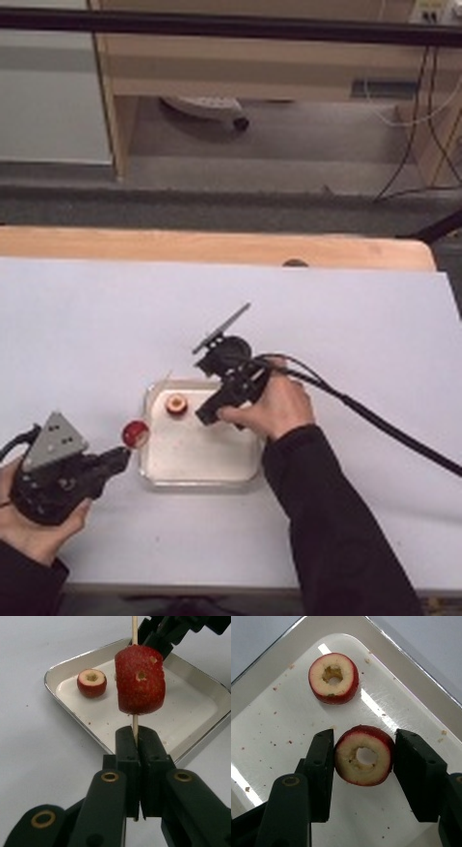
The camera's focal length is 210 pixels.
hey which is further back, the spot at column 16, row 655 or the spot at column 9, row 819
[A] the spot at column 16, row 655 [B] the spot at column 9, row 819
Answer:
A
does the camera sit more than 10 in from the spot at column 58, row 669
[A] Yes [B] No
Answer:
B
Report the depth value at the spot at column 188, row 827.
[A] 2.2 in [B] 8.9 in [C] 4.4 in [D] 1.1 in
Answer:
A
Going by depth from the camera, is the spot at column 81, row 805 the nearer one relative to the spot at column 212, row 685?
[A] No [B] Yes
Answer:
B
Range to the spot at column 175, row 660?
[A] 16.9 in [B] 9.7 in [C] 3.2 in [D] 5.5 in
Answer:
B
